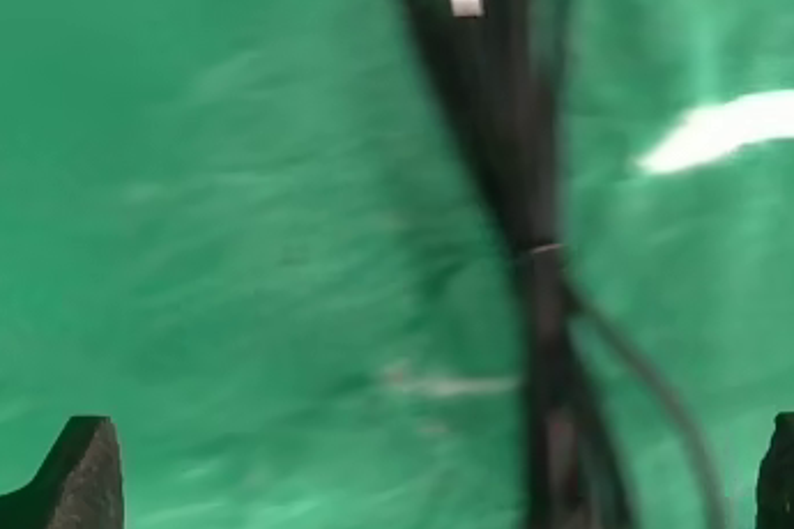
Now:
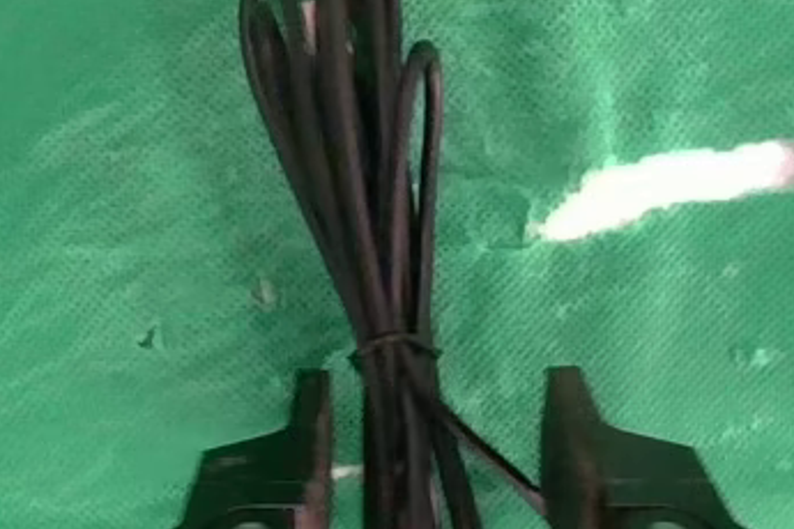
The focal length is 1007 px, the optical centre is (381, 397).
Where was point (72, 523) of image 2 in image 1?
[211, 432]
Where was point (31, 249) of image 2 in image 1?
[187, 178]
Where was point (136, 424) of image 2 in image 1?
[278, 340]
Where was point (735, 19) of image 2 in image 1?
out of view
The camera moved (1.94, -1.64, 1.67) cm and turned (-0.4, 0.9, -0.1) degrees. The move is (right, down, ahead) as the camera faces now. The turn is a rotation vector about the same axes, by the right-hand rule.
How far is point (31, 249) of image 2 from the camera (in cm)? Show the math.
Match in image 1: (187, 178)
Lens distortion: small
Corrected for the turn = (187, 178) rotated by (0.4, -0.9, 0.1) degrees = (171, 170)
Disparity in x = 171 - 31 = 140 px
Pixels from centre = 171 - 381 = -210 px
Depth = (focal length × move right - pixels from centre × move ahead) / disparity = (1007 × 1.94 - (-210) × 1.67) / 140 = (1953.58 - (-350.7)) / 140 = 2304.28 / 140 = 16.5 cm
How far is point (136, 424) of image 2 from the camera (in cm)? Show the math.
Match in image 1: (278, 340)
Lens distortion: small
Corrected for the turn = (278, 340) rotated by (0.4, -0.9, 0.1) degrees = (262, 333)
Disparity in x = 262 - 136 = 126 px
Pixels from centre = 262 - 381 = -119 px
Depth = (focal length × move right - pixels from centre × move ahead) / disparity = (1007 × 1.94 - (-119) × 1.67) / 126 = (1953.58 - (-198.73)) / 126 = 2152.31 / 126 = 17.1 cm
